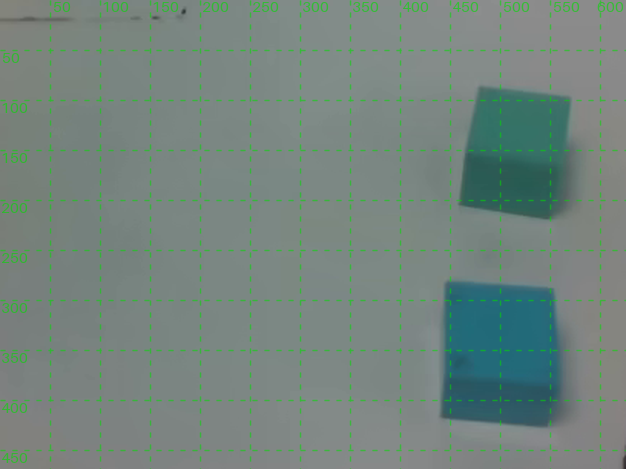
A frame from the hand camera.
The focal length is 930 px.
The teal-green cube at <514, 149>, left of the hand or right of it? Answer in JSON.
{"estimate": "right"}

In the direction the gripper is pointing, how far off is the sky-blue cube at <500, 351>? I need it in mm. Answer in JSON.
{"estimate_mm": 184}

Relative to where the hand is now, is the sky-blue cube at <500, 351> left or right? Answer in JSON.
{"estimate": "right"}

